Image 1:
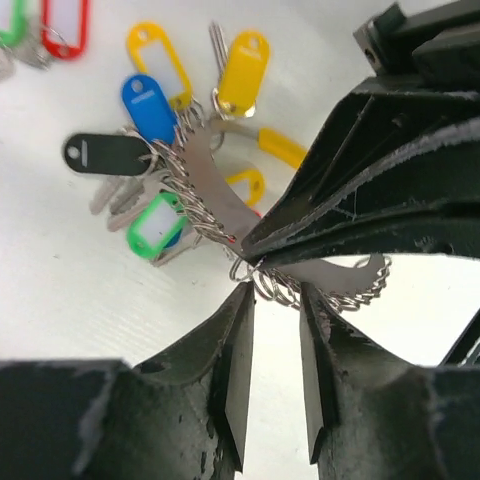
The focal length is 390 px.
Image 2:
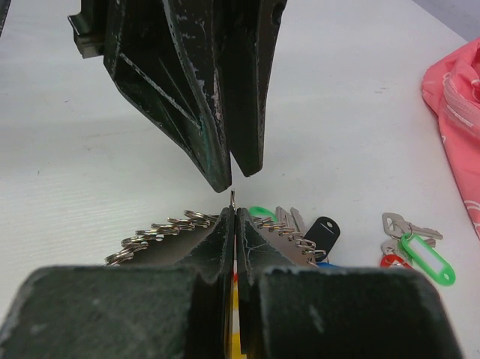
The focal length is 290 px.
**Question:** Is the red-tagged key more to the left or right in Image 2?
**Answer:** right

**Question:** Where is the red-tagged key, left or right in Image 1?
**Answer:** left

